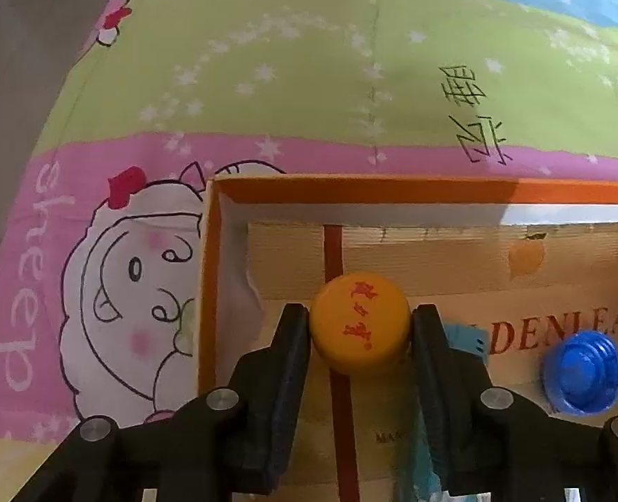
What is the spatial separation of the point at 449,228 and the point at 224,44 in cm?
14.4

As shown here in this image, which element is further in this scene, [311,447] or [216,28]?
[216,28]

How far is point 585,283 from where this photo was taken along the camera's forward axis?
14.7 cm

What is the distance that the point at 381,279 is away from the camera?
0.125m

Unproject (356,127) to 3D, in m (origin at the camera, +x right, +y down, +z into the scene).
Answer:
(0.020, -0.053, 0.177)

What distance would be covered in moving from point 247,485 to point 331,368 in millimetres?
55

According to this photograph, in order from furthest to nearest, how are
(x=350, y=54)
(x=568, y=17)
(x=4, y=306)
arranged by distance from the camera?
1. (x=568, y=17)
2. (x=350, y=54)
3. (x=4, y=306)

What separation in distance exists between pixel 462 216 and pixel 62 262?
15.3cm

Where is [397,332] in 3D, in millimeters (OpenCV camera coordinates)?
(24, 23, 117)

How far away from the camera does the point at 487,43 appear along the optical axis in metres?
0.204

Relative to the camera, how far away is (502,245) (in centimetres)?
15.2

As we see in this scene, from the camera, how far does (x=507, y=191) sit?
13.3cm

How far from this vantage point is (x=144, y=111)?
179 mm

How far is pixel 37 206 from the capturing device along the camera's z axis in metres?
0.160

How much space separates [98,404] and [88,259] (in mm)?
54

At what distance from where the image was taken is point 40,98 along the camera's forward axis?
884mm

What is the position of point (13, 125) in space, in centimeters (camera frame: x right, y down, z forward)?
(-74.3, -27.8, 84.7)

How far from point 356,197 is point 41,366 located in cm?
13.0

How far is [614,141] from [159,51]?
0.808ft

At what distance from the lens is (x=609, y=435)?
61mm

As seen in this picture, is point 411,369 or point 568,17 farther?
point 568,17

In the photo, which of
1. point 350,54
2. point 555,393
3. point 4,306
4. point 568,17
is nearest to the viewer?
point 555,393

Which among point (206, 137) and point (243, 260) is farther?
point (206, 137)
